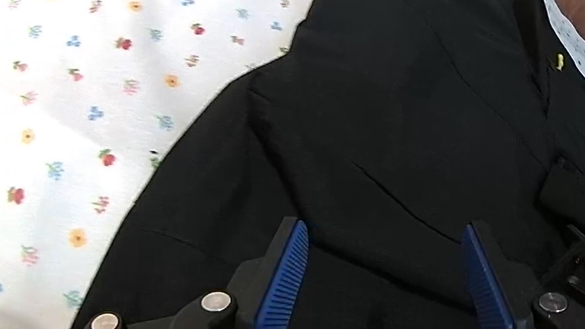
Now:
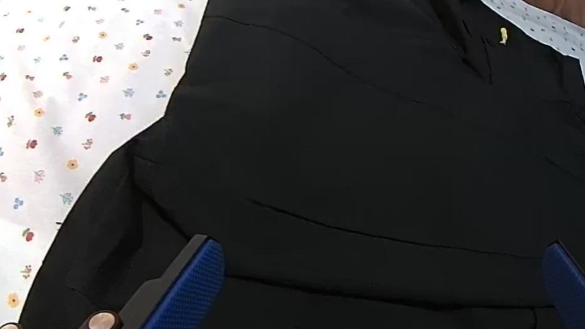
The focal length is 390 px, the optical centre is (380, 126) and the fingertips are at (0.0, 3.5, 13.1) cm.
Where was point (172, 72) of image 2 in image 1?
[289, 5]
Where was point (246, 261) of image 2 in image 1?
[349, 237]
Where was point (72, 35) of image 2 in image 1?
out of view
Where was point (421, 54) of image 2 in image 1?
[504, 61]
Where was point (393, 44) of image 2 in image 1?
[485, 43]
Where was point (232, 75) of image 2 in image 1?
[358, 32]
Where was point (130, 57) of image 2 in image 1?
out of view
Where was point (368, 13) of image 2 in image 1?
[466, 4]
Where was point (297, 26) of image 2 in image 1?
out of view
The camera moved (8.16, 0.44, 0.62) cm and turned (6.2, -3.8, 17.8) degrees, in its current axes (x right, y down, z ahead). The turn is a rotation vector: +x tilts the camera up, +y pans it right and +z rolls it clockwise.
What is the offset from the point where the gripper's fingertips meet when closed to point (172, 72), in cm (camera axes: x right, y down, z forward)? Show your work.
Same point in image 1: (289, 5)
Lens distortion: too large to triangulate
Estimated depth ≈ 23.4 cm
Right of the camera ≈ -14.0 cm
Down from the camera ≈ -3.6 cm
From the fingertips = (right, down, depth) - fingertips = (-14.0, -3.6, 23.4) - (0.0, 3.5, 13.1) = (-14.0, -7.1, 10.3) cm
If I closed now, would that point be between the fingertips? no
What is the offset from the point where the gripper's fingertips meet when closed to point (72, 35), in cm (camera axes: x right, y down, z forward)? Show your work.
Same point in image 1: out of view, so can't triangulate
Estimated depth ≈ 20.8 cm
Right of the camera ≈ -22.1 cm
Down from the camera ≈ -6.5 cm
From the fingertips = (right, down, depth) - fingertips = (-22.1, -6.5, 20.8) - (0.0, 3.5, 13.1) = (-22.1, -10.0, 7.7) cm
If I closed now, would that point be between the fingertips? no
